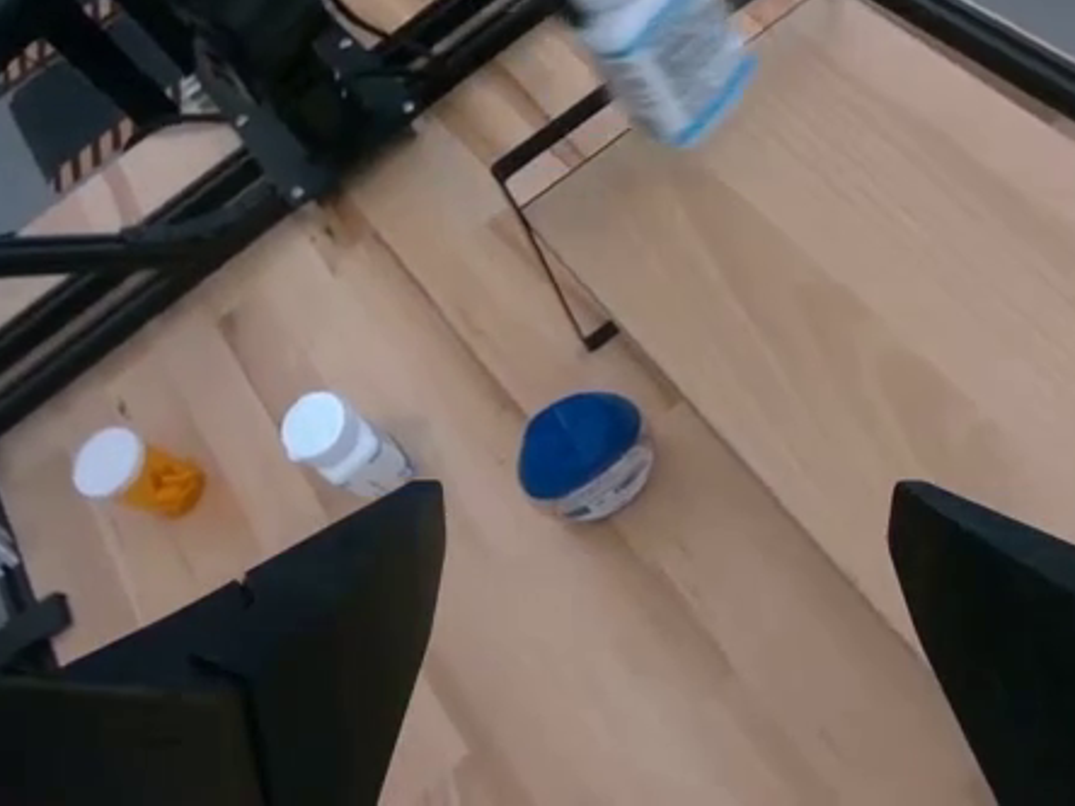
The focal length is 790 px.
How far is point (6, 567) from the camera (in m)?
0.542
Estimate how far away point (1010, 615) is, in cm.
8.0
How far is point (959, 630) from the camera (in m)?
0.089
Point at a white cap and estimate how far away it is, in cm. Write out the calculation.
Position in the image: (110, 458)
Endpoints: (79, 491), (134, 436)
Span in pixels = √((134 - 79)² + (491 - 436)²) = 78 px
Physical span ≈ 4.5 cm
Distance from the camera = focal length × physical span / span in pixels = 790 × 4.5 / 78 = 45.6 cm
